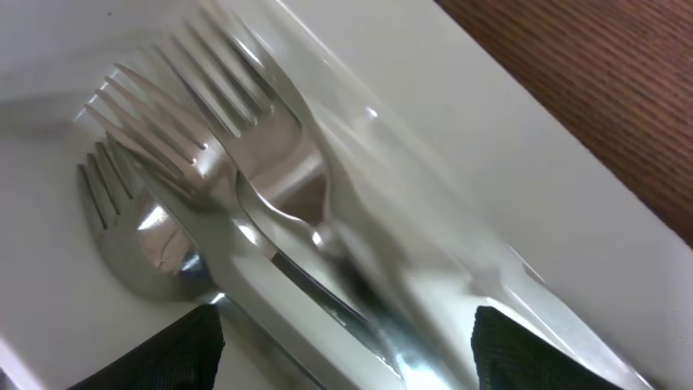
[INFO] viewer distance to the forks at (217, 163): 4.7 inches
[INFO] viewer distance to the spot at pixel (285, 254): 4.6 inches
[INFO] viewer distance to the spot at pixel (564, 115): 4.1 inches
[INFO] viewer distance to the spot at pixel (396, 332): 4.4 inches
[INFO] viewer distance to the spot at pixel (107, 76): 4.8 inches
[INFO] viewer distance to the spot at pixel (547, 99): 4.1 inches
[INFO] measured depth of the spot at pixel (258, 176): 4.6 inches
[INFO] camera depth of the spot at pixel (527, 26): 4.1 inches
